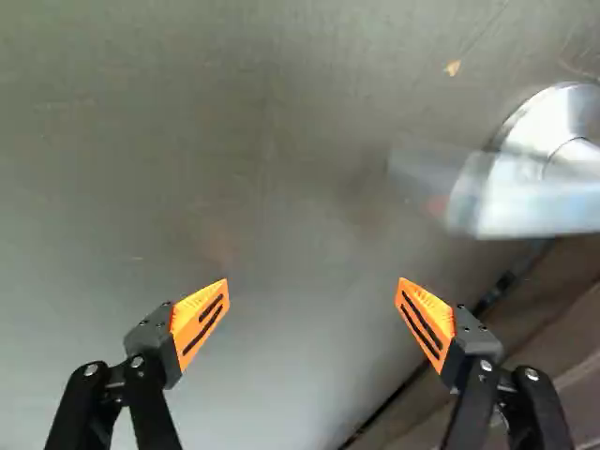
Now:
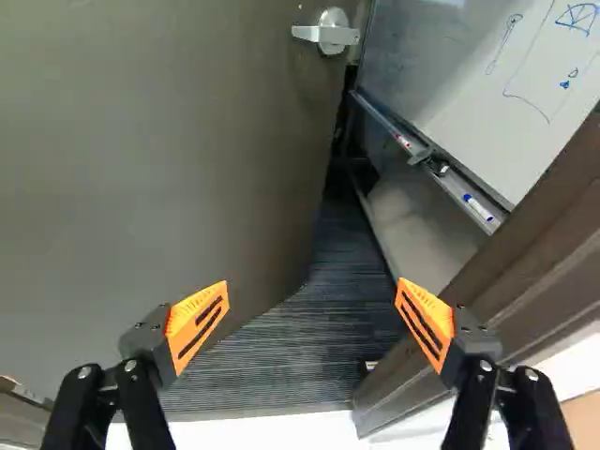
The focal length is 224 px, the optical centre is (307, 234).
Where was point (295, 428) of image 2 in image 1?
out of view
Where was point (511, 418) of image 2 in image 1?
on the gripper
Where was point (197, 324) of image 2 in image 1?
on the gripper
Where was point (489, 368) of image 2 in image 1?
on the gripper
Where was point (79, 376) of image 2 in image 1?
on the gripper
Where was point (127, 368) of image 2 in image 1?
on the gripper
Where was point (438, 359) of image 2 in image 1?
on the gripper
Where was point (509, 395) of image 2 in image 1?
on the gripper
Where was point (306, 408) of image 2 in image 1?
out of view
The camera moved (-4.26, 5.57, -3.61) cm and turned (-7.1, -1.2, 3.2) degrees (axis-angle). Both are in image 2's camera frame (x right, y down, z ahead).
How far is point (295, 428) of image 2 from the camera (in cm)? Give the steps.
In image 1: out of view, so can't triangulate
Depth by eye ≈ 72.3 cm
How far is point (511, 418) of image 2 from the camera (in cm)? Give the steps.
In image 1: it moves with the camera, so can't triangulate
Depth by eye ≈ 10.0 cm
